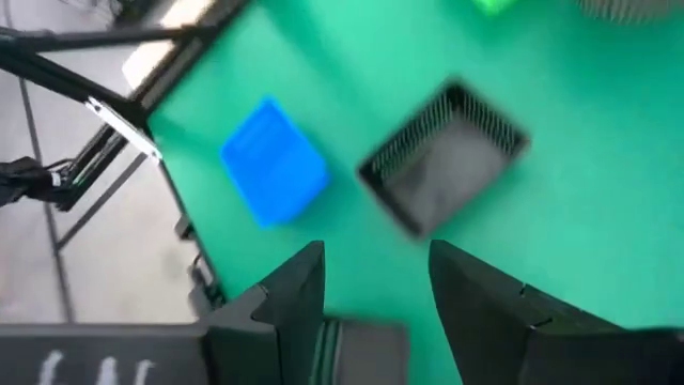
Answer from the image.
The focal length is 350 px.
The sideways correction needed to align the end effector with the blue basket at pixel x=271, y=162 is 0.12 meters to the left.
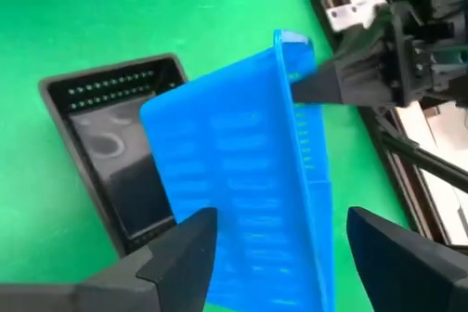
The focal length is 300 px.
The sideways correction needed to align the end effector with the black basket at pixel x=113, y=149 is 0.15 meters to the left.
